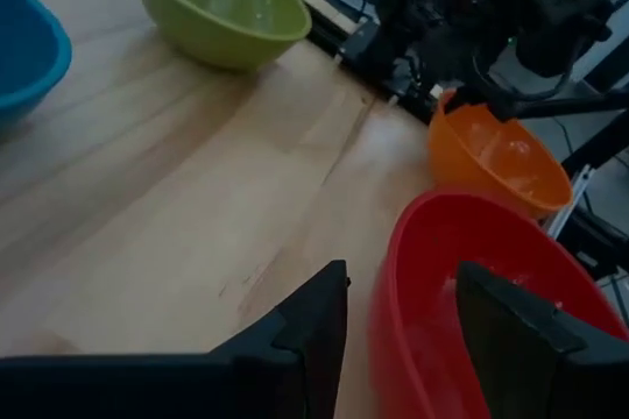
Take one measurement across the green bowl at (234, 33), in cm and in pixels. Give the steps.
Real size ≈ 14.3 cm
Opposite edges: (164, 35), (305, 35)
Apparent size = 305 − 164 = 141 px
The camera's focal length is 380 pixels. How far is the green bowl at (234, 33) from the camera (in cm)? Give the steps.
Depth = focal length × real size / apparent size = 380 × 14.3 / 141 = 38.5 cm
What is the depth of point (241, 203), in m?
0.335
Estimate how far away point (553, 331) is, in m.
0.065
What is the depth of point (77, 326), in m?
0.219
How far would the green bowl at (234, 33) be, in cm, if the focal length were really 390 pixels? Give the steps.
Depth = focal length × real size / apparent size = 390 × 14.3 / 141 = 39.6 cm
